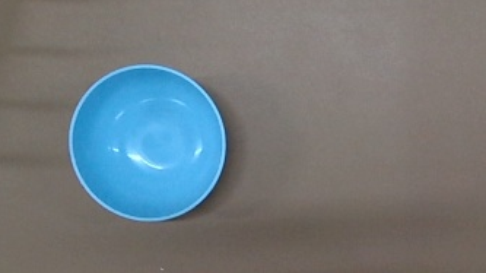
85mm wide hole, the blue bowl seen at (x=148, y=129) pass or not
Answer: No.
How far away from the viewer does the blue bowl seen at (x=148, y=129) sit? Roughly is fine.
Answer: That's 52cm.
